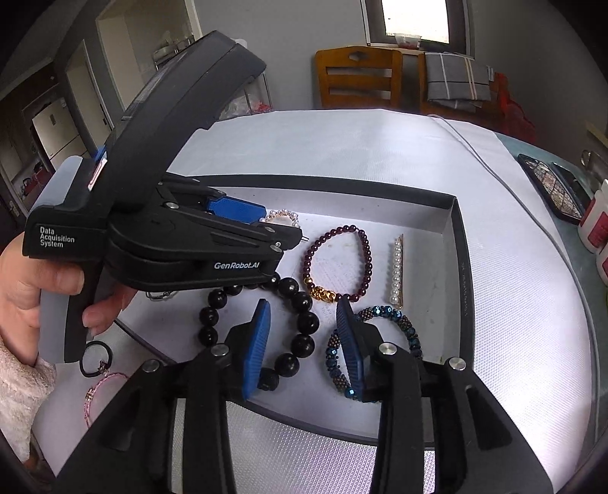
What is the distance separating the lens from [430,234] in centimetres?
17.8

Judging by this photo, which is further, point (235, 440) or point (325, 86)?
point (325, 86)

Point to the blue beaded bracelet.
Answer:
(379, 311)

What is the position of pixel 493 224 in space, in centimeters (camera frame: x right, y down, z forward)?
(19.4, -2.6, 17.6)

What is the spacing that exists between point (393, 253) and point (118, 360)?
0.832 feet

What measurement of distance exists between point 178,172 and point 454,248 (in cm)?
40.9

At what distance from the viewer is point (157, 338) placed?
15.2cm

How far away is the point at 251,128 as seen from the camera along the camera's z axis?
16.96 inches

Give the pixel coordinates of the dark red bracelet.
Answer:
(334, 262)

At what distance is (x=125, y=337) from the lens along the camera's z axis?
0.514ft

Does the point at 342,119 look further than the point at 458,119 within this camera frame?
No

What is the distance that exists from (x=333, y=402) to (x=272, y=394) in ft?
0.12

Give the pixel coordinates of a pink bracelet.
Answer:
(101, 391)

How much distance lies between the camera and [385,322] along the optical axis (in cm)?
13.8

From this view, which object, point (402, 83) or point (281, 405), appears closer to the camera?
point (281, 405)

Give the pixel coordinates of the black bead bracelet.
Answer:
[300, 300]

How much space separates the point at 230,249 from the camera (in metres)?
0.09

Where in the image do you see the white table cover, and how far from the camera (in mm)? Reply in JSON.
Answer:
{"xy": [342, 152], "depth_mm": 295}

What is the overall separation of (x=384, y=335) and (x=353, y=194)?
113mm

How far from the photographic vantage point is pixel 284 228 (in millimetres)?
166

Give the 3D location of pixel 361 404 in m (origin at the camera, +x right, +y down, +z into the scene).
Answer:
(0.034, 0.087, 0.108)

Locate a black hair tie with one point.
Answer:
[97,359]

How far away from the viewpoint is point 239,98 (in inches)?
37.87
